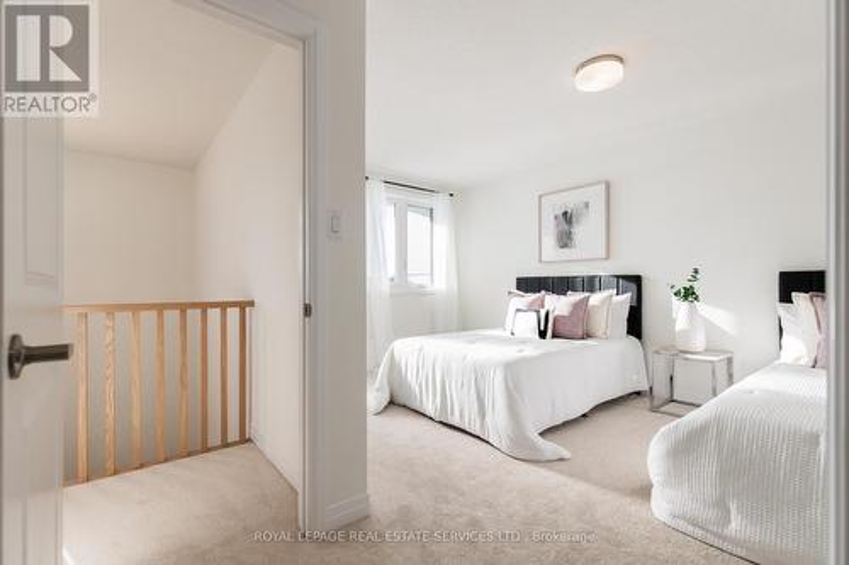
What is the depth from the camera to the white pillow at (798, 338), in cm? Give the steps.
Opposite edges: (794, 305), (797, 365)
True span across the line of sight ≈ 37.2 cm
Span in the image = √((797 − 794)² + (365 − 305)²) = 60 px
Focal length ≈ 400 px
Distance = focal length × true span / span in the image = 400 × 37.2 / 60 = 248.0 cm
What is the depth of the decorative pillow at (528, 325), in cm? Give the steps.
Opposite edges: (512, 323), (549, 323)
True span across the line of sight ≈ 32.9 cm
Span in the image = 549 − 512 = 37 px
Distance = focal length × true span / span in the image = 400 × 32.9 / 37 = 355.7 cm
